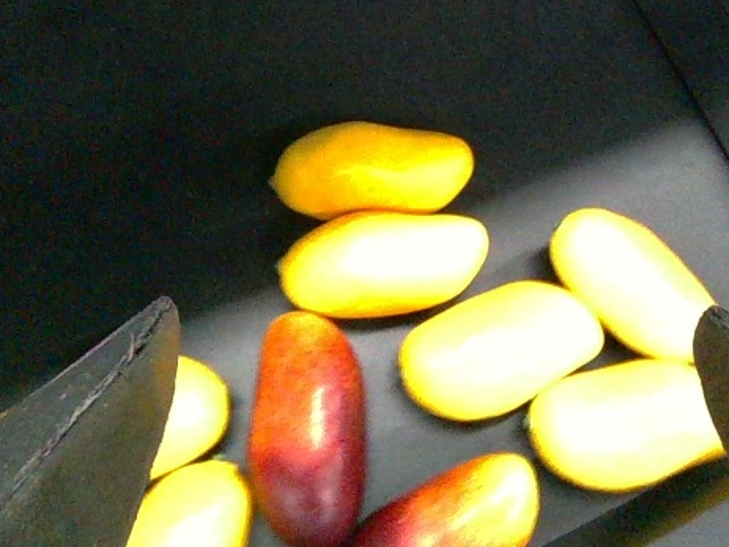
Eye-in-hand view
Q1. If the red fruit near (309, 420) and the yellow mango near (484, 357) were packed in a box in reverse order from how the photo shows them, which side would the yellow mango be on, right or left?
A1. left

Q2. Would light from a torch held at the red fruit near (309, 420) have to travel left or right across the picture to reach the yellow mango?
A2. right

